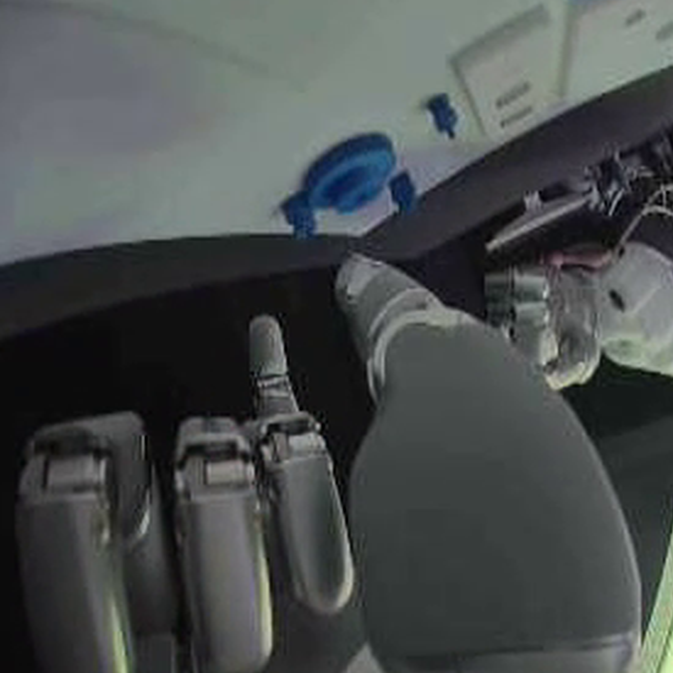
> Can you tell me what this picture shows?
A robot hand with grey and metallic fingers is held near a pale surface with several blue parts on it, and another mechanical hand is visible at the right.
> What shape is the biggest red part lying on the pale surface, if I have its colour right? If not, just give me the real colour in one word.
Blue
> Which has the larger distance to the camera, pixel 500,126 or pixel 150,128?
pixel 500,126
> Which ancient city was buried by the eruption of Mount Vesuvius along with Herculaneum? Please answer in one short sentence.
Pompeii was buried by the eruption in 79 AD.
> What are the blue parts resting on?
A pale, whitish surface
